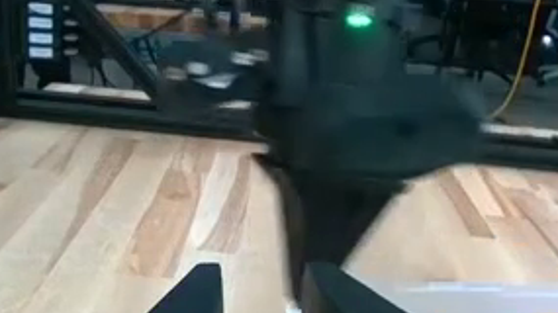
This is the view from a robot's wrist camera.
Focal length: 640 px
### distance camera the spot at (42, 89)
Measured from the camera, the spot at (42, 89) is 79.6 cm away.

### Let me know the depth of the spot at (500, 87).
The distance from the camera to the spot at (500, 87) is 390.4 cm.

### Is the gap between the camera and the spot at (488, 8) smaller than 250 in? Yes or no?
Yes

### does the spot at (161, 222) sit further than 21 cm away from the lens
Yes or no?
Yes

